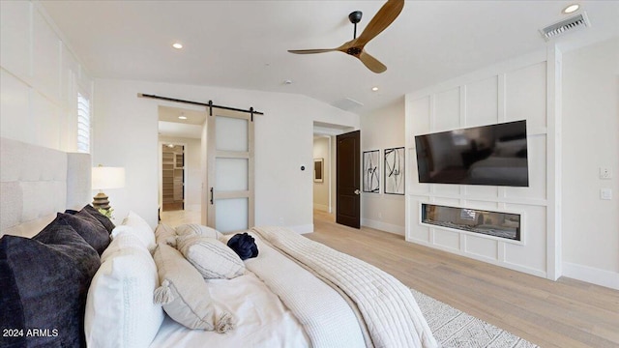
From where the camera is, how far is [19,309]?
0.78m

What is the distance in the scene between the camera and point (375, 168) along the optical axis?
5.91m

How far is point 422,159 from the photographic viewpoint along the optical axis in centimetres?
432

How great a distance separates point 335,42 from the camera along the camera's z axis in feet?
10.0

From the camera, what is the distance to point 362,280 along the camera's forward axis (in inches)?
58.0

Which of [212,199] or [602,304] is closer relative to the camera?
[602,304]

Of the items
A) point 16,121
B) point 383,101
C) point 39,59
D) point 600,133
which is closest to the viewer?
point 16,121

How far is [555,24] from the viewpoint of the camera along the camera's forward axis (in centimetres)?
262

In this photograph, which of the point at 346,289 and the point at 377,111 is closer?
the point at 346,289

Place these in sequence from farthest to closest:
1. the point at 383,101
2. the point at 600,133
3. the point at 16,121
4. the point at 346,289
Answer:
the point at 383,101 → the point at 600,133 → the point at 16,121 → the point at 346,289

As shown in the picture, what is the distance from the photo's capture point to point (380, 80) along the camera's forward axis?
166 inches

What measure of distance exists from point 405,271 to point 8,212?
11.8 feet

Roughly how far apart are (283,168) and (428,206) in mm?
2798

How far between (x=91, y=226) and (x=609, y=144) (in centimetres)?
488

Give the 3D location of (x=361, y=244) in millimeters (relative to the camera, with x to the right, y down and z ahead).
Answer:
(929, 1259, 4543)

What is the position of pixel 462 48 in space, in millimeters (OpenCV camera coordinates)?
(1910, -1561, 3152)

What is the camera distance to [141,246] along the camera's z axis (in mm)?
1391

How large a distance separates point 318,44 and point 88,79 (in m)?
3.34

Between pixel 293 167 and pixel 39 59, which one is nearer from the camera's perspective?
pixel 39 59

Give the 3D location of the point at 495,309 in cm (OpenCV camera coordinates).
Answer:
(174, 127, 236)

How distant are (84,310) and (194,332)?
41 centimetres

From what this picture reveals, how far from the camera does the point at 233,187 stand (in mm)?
4746

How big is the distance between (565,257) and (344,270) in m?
3.36
